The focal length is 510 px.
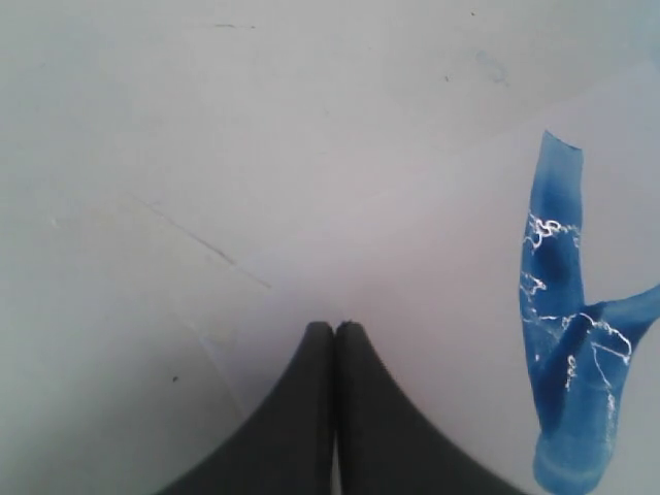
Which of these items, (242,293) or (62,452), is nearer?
(62,452)

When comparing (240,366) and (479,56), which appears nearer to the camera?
(240,366)

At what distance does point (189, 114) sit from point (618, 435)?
0.516 ft

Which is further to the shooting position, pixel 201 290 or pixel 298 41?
pixel 298 41

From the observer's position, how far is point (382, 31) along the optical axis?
206 mm

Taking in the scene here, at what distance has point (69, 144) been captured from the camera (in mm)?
135

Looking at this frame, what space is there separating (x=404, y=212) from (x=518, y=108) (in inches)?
3.37

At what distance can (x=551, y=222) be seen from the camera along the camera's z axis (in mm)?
186

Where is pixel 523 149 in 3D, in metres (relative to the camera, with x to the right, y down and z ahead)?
(0.077, -0.030, 0.201)

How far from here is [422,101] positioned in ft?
0.634

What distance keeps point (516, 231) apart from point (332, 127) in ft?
0.240

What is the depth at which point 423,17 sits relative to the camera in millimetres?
221

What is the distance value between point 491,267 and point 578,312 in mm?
33

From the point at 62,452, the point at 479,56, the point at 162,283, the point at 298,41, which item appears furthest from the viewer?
the point at 479,56

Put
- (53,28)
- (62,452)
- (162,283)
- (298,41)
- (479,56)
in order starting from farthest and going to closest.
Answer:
(479,56), (298,41), (53,28), (162,283), (62,452)

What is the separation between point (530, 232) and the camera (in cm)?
17.9

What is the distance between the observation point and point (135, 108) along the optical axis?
5.80 inches

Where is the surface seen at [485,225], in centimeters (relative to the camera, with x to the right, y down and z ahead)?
(5.3, 0.0, 17.3)

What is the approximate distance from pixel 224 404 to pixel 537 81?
19.2 centimetres

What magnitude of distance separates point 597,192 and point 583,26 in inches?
4.60

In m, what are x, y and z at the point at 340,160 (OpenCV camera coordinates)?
(0.004, -0.021, 0.165)

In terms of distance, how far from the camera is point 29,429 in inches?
3.99

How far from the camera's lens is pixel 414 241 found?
0.159 metres
